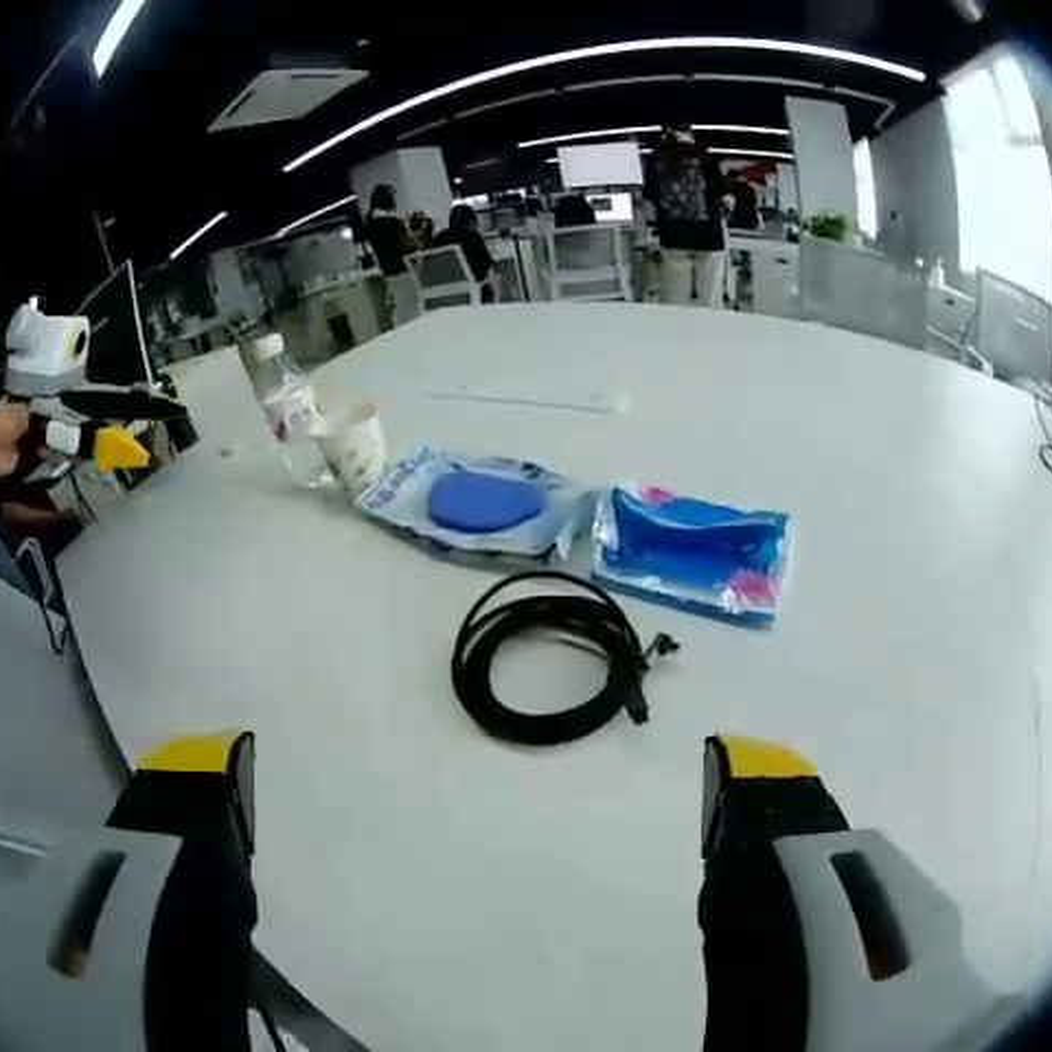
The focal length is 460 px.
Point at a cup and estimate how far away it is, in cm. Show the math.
Location: (351, 443)
Endpoints: (326, 463), (383, 435)
Size in the image = √((383 − 326)² + (463 − 435)²) = 64 px
True size ≈ 6.0 cm
Distance from the camera = focal length × true size ÷ size in the image = 460 × 6.0 ÷ 64 = 43.1 cm
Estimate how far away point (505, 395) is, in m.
0.590
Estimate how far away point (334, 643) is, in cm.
31.0
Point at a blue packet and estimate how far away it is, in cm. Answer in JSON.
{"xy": [702, 557], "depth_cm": 28.2}
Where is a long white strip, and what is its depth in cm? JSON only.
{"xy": [307, 154], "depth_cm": 363.8}
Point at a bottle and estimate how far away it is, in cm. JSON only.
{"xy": [283, 389], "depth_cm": 42.4}
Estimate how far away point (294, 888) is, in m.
0.175
